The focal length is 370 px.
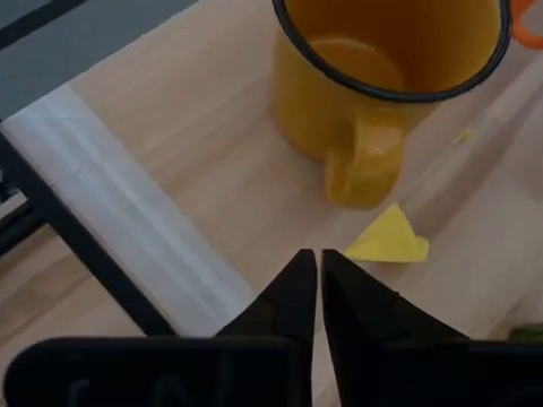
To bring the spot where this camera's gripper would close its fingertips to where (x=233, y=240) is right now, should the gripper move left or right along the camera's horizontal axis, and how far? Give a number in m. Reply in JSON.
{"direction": "left", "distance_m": 0.038}

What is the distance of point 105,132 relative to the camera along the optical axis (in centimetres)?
23.0

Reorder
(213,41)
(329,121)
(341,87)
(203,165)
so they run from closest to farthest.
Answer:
(341,87) < (329,121) < (203,165) < (213,41)

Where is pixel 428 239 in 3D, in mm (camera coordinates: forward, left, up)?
(386, -169, -39)

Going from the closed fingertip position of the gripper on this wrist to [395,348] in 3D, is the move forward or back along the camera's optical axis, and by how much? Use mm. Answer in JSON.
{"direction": "back", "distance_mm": 54}

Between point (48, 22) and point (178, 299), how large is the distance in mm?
1486

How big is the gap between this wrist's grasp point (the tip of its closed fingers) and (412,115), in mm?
92

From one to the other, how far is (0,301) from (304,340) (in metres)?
0.369

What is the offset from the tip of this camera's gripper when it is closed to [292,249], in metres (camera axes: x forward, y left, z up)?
(0.113, 0.003, -0.008)

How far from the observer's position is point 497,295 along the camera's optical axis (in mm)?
375

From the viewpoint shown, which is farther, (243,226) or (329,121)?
(243,226)

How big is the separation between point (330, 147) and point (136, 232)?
121 mm

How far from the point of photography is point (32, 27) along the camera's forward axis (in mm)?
1300

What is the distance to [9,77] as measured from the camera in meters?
1.243

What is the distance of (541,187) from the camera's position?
416mm

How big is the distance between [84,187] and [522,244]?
432 millimetres

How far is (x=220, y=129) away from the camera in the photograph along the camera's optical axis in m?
0.238

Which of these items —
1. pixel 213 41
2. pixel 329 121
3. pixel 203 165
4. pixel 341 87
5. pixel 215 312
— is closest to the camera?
pixel 341 87

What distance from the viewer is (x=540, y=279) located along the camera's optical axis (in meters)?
0.384

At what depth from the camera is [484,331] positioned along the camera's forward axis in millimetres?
363

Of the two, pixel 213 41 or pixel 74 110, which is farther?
pixel 213 41

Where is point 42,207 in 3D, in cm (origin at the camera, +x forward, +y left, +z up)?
(18.0, 10.9, -0.2)

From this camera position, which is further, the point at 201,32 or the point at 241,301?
the point at 201,32

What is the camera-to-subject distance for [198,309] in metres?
0.207

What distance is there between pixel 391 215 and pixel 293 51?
244 mm

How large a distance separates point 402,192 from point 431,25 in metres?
0.212

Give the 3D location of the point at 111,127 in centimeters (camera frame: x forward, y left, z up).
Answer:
(23.1, 9.8, 4.7)
